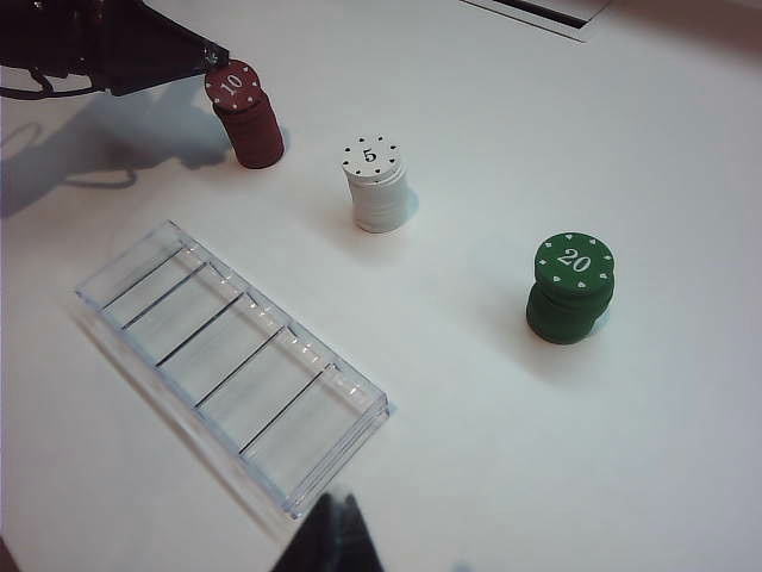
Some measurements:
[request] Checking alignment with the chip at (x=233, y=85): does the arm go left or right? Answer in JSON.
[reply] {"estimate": "left"}
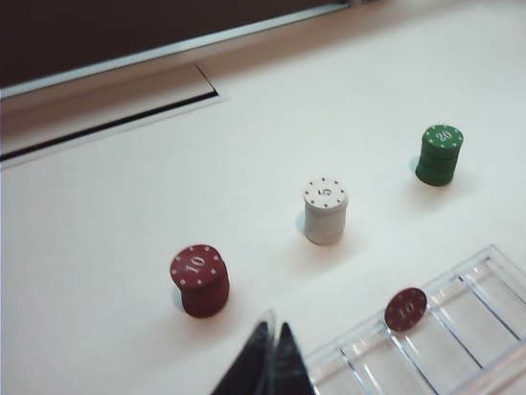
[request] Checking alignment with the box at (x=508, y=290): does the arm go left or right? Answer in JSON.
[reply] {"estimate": "right"}
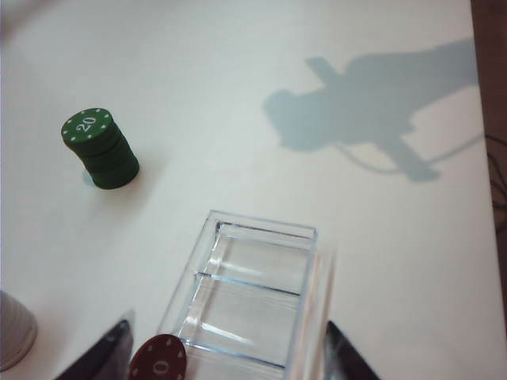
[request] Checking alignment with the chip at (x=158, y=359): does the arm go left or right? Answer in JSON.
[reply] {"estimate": "left"}
